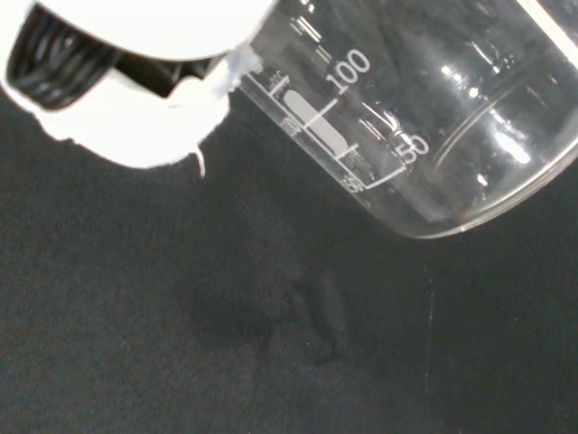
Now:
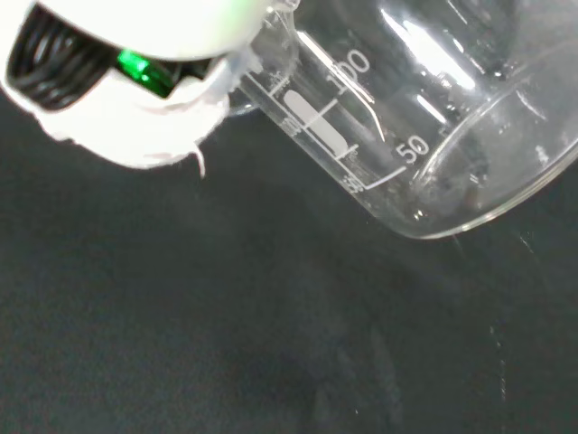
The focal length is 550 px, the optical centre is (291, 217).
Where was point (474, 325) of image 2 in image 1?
[410, 264]
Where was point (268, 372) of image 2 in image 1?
[229, 316]
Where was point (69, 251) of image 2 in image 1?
[11, 207]
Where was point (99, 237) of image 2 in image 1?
[44, 191]
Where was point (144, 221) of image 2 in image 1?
[92, 172]
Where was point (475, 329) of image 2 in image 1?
[410, 268]
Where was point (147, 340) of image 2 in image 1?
[108, 294]
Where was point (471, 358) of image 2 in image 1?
[406, 292]
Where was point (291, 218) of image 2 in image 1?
[248, 169]
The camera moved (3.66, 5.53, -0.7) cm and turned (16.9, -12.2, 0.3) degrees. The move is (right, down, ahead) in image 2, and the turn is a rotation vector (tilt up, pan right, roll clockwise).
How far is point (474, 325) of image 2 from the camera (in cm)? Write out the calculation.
Same point in image 1: (410, 264)
Lens distortion: small
Corrected for the turn = (410, 264) rotated by (-16.9, 12.2, -0.3) degrees = (557, 447)
Shift in y = 447 − 325 = 122 px
Pixels from centre = 447 − 217 = 230 px
Depth = (focal length × move down − pixels from centre × move ahead) ÷ shift = (550 × 5.53 − 230 × (-0.7)) ÷ 122 = (3041.5 − (-161)) ÷ 122 = 3202.5 ÷ 122 = 26.2 cm
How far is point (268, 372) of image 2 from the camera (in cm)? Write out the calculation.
Same point in image 1: (229, 316)
Lens distortion: small
Corrected for the turn = (229, 316) rotated by (-16.9, 12.2, -0.3) degrees = (348, 499)
Shift in y = 499 − 372 = 127 px
Pixels from centre = 499 − 217 = 282 px
Depth = (focal length × move down − pixels from centre × move ahead) ÷ shift = (550 × 5.53 − 282 × (-0.7)) ÷ 127 = (3041.5 − (-197.4)) ÷ 127 = 3238.9 ÷ 127 = 25.5 cm
